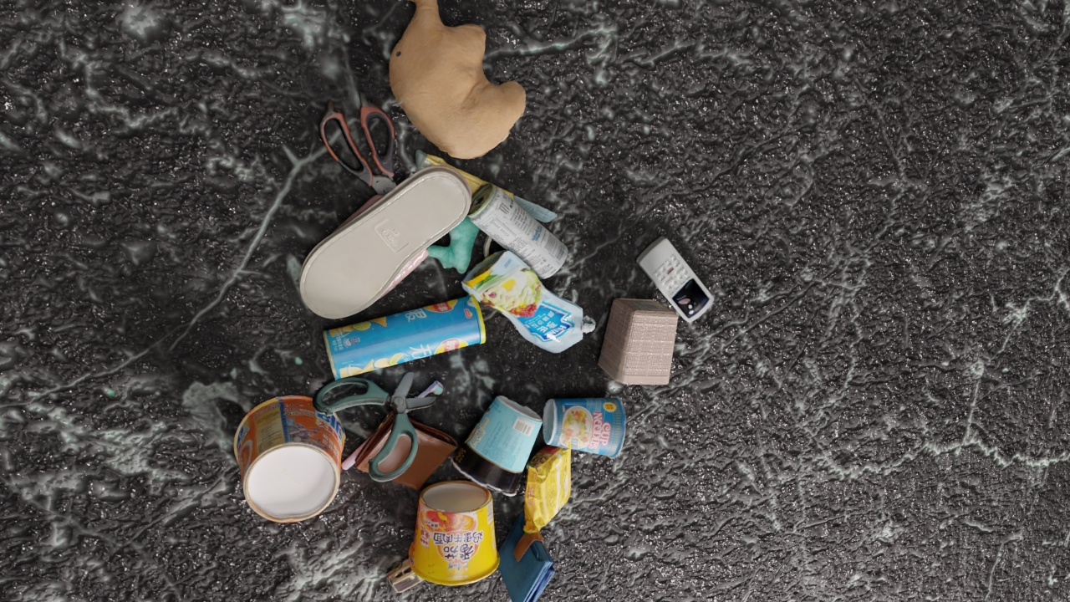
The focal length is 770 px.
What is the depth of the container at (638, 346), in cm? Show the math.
Edges: (636, 298), (636, 385)
Actual size ≈ 13.1 cm
Size in pixels = 385 − 298 = 87 px
Distance from the camera = focal length × actual size ÷ size in pixels = 770 × 13.1 ÷ 87 = 115.9 cm
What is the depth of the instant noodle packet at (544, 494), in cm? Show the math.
Edges: (545, 446), (541, 529)
Actual size ≈ 13.1 cm
Size in pixels = √((545 − 541)² + (529 − 446)²) = 83 px
Distance from the camera = focal length × actual size ÷ size in pixels = 770 × 13.1 ÷ 83 = 121.5 cm
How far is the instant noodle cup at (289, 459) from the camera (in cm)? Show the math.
Edges: (291, 395), (290, 522)
Actual size ≈ 17.3 cm
Size in pixels = √((291 − 290)² + (522 − 395)²) = 127 px
Distance from the camera = focal length × actual size ÷ size in pixels = 770 × 17.3 ÷ 127 = 104.9 cm
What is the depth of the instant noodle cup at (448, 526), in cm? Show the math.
Edges: (453, 480), (453, 585)
Actual size ≈ 15.9 cm
Size in pixels = 585 − 480 = 105 px
Distance from the camera = focal length × actual size ÷ size in pixels = 770 × 15.9 ÷ 105 = 116.6 cm
